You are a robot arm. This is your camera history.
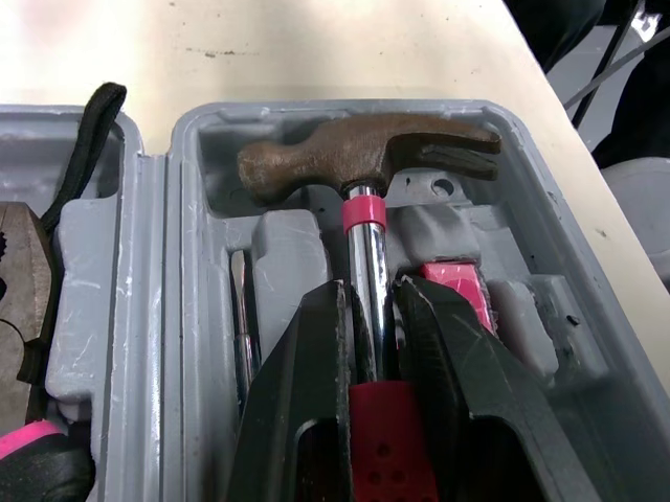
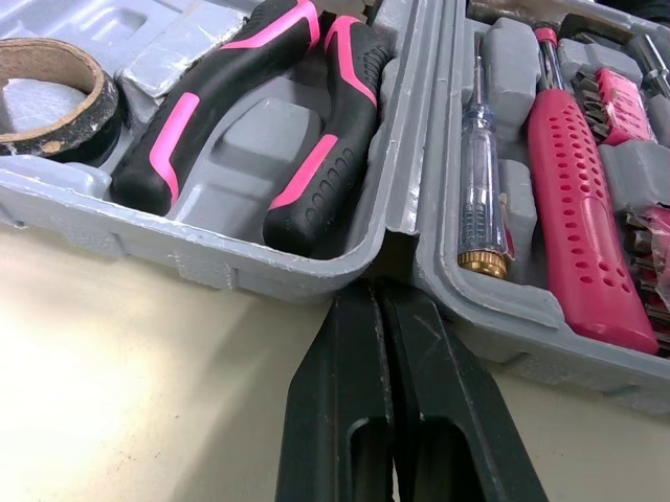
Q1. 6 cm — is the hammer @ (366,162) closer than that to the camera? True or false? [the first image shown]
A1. False.

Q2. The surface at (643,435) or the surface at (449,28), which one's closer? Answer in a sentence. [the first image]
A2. Pretty sure it's the surface at (643,435).

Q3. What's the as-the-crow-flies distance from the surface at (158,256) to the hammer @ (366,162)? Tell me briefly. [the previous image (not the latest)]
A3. Estimated: 6.1 cm.

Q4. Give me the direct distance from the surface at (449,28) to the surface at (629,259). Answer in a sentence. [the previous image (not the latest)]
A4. That's roughly 13.1 cm.

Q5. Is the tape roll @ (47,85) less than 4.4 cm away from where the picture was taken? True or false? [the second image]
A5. False.

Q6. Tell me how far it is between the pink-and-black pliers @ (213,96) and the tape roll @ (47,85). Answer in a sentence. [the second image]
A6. That's roughly 4.4 cm.

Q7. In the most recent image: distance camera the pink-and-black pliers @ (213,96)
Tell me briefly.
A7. Looks like 10.5 cm.

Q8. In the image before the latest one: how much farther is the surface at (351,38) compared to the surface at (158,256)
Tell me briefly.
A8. 7.9 cm, approximately.

